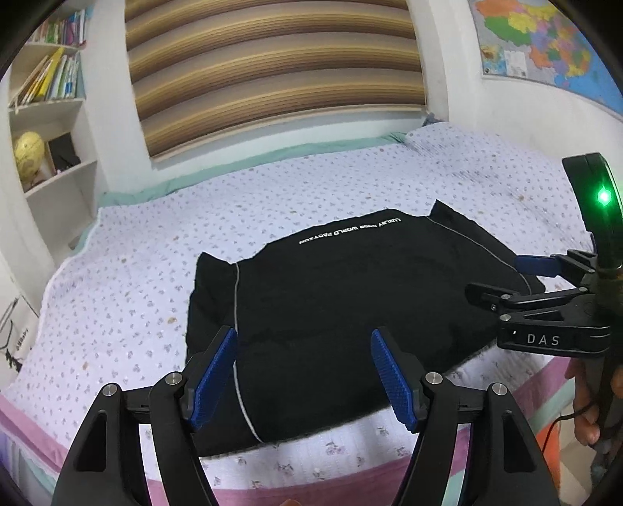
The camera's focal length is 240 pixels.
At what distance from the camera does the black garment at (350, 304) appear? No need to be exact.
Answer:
Approximately 26 centimetres.
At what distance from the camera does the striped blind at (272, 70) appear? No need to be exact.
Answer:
Approximately 78 centimetres.
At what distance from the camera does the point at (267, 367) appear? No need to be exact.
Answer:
Approximately 21 centimetres.
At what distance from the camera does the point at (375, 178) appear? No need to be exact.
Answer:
Approximately 79 centimetres.
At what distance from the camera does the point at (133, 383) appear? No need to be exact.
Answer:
Approximately 28 centimetres.
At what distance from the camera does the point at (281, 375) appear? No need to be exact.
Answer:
Approximately 20 centimetres.
